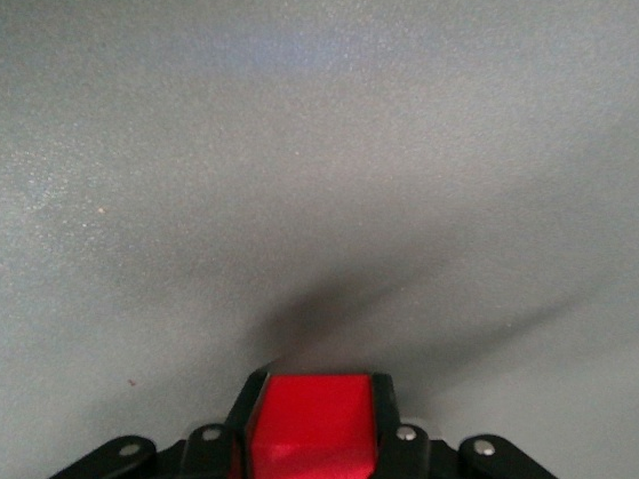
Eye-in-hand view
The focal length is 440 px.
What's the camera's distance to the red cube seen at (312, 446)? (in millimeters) Depth: 113 mm.
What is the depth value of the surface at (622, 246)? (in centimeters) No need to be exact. 14 cm, roughly.
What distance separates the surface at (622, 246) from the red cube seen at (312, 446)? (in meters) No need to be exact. I'd say 0.12 m.
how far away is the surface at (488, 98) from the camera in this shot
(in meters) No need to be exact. The surface at (488, 98) sits about 0.13 m away.
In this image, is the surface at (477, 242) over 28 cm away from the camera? nope
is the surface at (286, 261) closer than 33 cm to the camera yep
